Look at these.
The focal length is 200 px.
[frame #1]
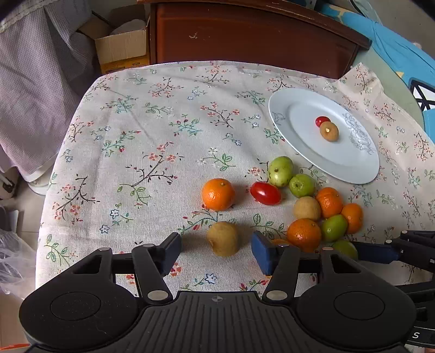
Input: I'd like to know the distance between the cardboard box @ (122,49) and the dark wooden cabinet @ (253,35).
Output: 29.2 centimetres
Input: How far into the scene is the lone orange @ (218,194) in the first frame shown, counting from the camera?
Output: 17.2 centimetres
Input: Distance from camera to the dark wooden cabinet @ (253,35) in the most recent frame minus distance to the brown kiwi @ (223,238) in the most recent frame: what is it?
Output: 13.8 centimetres
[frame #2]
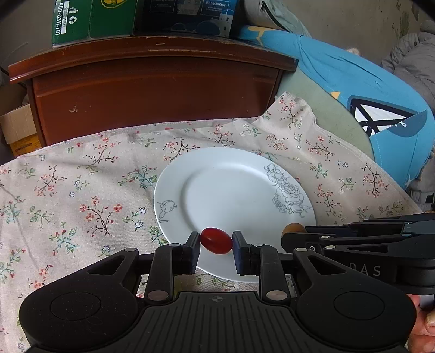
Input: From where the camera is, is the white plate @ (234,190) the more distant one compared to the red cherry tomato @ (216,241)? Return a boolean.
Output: True
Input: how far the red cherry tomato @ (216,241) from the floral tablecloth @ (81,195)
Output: 18.5 centimetres
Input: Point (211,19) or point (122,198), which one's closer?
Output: Point (122,198)
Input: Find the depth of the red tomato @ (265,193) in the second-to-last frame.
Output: 18.8 centimetres
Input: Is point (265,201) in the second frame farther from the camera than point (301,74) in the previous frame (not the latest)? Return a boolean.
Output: False
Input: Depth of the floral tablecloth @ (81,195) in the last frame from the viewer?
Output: 21.1 centimetres
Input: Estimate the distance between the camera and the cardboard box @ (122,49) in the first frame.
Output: 34.8 centimetres
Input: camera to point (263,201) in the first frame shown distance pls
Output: 19.0 centimetres
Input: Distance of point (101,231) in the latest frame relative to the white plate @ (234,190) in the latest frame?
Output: 16.9 centimetres
